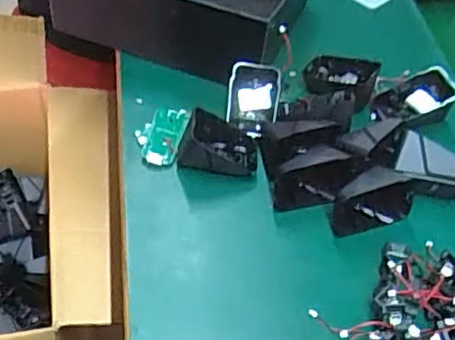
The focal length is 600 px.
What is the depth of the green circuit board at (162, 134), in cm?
54.8
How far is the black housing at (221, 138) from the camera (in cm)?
52.5
